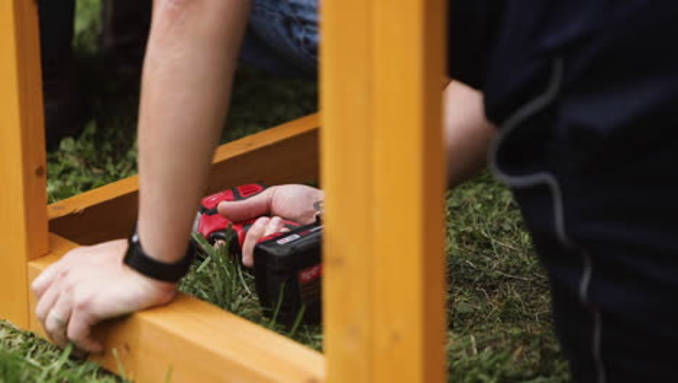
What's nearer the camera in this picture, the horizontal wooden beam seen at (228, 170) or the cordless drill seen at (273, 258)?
the cordless drill

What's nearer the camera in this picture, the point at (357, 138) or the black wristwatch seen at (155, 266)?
the point at (357, 138)

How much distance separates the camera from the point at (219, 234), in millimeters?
1947 mm

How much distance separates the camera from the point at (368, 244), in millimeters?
1375 mm

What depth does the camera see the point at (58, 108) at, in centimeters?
250.8 cm

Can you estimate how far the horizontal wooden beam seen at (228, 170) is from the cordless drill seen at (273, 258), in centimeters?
43.3 cm

